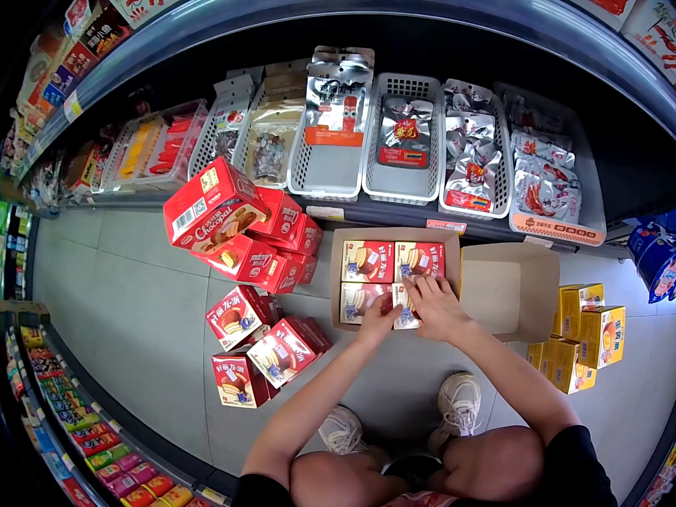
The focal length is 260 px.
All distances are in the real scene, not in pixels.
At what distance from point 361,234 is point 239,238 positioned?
0.264 m

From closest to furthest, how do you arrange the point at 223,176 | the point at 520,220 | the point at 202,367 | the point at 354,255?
the point at 223,176, the point at 520,220, the point at 354,255, the point at 202,367

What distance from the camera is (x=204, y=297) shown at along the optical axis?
2.165 ft

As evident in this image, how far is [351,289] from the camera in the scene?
53.8cm

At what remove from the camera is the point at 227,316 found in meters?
0.448

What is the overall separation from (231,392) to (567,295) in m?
0.697

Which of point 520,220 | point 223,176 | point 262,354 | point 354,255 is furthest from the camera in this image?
point 354,255

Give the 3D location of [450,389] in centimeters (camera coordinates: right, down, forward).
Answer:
(24.5, 30.5, 48.5)

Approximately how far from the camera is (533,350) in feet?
1.555

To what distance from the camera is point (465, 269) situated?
61.2 centimetres

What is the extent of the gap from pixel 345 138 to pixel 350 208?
0.138 metres

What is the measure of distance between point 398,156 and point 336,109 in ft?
0.482

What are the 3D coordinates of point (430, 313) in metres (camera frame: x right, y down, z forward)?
(0.144, 0.095, 0.385)

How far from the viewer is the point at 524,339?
0.460 m

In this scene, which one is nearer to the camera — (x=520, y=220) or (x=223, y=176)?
(x=223, y=176)

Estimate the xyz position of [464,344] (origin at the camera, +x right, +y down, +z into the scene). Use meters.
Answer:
(0.171, 0.125, 0.310)

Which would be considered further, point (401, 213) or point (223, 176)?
point (401, 213)

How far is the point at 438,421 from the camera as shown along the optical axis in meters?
0.506

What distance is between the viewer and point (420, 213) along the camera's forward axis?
1.418 ft

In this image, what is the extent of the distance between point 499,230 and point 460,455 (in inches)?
14.87

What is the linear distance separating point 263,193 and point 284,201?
0.115ft

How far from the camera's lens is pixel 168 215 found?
0.957 ft
